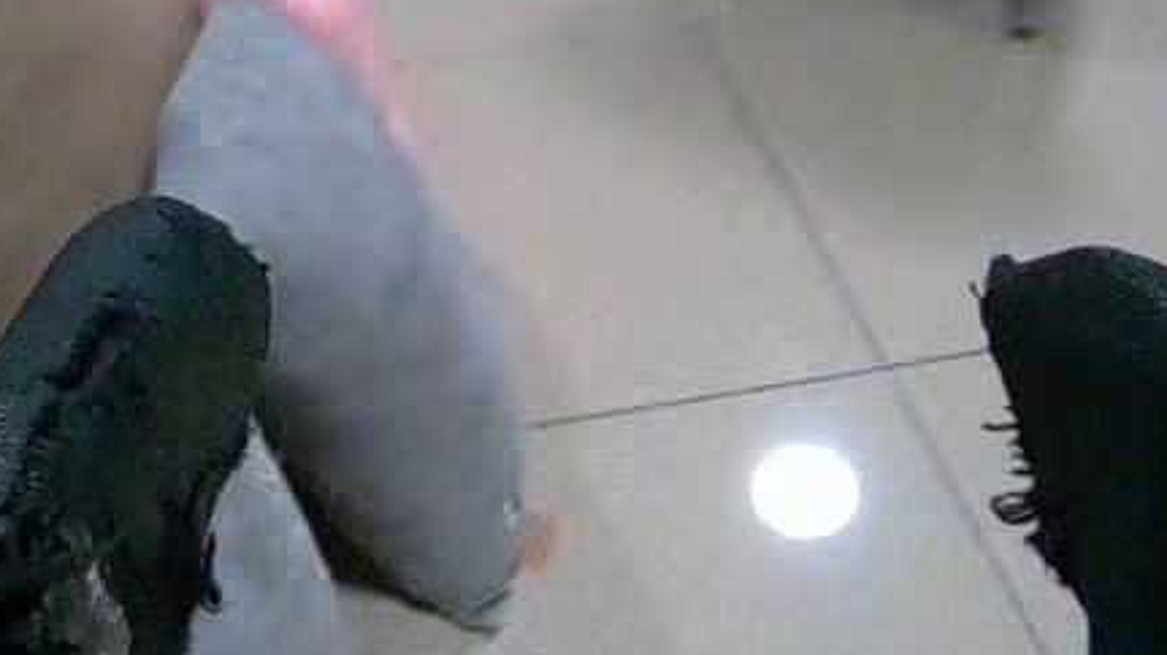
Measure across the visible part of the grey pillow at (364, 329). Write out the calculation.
Real size: about 42.4 cm
Edge pixels: (210, 20), (500, 601)
Apparent size = sqrt((500 - 210)^2 + (601 - 20)^2) = 649 px
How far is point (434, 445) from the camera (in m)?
0.646
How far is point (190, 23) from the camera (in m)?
0.723
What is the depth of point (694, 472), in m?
0.851
